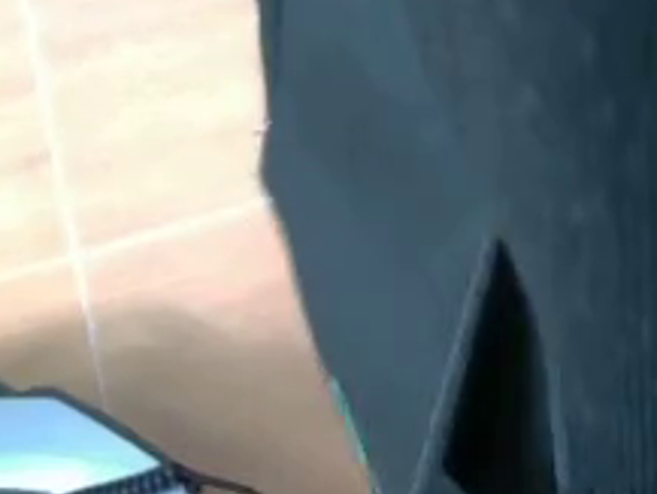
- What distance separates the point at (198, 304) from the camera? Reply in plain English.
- The z-distance from the camera to the point at (198, 304) is 112.2 cm.
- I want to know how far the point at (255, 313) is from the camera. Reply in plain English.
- From the viewpoint of this photo, the point at (255, 313) is 110.9 cm away.
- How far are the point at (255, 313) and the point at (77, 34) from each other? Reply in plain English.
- Measured in 3D, the distance from the point at (255, 313) to the point at (77, 34) is 46.7 cm.
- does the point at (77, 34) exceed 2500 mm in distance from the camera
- No
